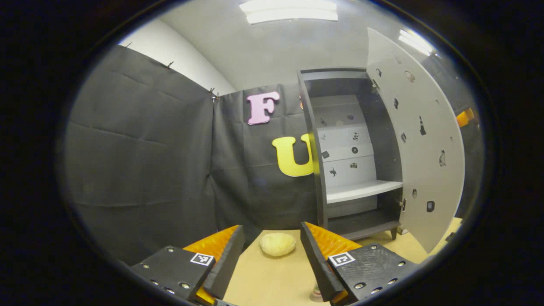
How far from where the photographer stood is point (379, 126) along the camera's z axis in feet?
1.83

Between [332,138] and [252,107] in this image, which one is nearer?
[332,138]

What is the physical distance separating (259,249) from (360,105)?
1.18 m

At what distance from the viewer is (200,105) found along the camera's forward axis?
3.573 feet

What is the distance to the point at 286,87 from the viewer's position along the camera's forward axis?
1.17 metres

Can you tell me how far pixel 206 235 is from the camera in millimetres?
763

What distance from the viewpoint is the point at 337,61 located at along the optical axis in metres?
1.83

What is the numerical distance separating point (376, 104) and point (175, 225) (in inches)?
53.13

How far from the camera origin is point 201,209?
33.00 inches

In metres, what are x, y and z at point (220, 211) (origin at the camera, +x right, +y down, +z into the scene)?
(-0.413, 0.536, 0.987)

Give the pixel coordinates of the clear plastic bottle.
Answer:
(316, 293)

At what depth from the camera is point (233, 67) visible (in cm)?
211.5

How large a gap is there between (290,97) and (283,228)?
1209 millimetres

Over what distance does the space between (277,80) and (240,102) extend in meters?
1.90

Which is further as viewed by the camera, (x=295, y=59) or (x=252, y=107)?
(x=295, y=59)

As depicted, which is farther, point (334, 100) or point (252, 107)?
point (252, 107)

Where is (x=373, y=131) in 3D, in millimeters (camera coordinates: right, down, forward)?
(580, -144, 640)

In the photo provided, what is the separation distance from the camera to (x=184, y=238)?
0.59 metres
